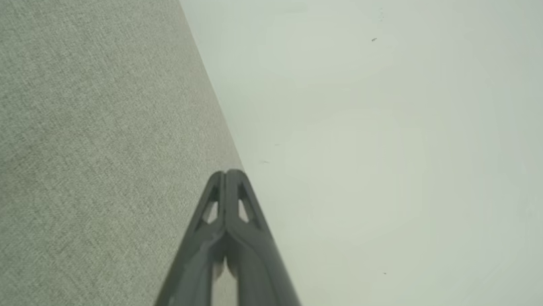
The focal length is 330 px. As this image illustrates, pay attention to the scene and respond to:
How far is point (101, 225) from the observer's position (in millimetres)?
186

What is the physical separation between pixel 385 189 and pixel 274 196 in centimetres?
23.6

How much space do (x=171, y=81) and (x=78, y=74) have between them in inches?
6.26

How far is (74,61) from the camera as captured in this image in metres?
0.20

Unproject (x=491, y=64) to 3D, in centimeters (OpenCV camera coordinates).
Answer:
(37.8, -15.2, 62.0)

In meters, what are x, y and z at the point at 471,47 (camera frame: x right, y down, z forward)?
(0.337, -0.179, 0.608)

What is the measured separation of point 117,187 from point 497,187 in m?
0.76

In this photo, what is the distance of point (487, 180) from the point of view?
0.73 meters

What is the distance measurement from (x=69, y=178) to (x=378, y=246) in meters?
0.77

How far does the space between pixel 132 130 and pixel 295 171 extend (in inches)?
19.45

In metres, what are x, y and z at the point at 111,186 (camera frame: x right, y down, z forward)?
(-0.106, 0.022, 0.203)

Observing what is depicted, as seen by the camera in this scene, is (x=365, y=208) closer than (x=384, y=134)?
No

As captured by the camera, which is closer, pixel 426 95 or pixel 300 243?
pixel 426 95

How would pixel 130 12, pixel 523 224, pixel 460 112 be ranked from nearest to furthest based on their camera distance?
pixel 130 12
pixel 460 112
pixel 523 224

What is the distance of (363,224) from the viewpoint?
780mm

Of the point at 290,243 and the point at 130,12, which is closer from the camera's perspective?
the point at 130,12

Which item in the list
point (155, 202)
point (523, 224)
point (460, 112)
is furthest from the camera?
point (523, 224)

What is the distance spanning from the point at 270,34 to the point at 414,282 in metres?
0.70

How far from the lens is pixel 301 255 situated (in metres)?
0.82

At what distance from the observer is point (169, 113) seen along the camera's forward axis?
12.71 inches

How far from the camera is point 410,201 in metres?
0.75

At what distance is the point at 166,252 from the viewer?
9.61 inches

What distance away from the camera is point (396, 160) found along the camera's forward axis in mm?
705
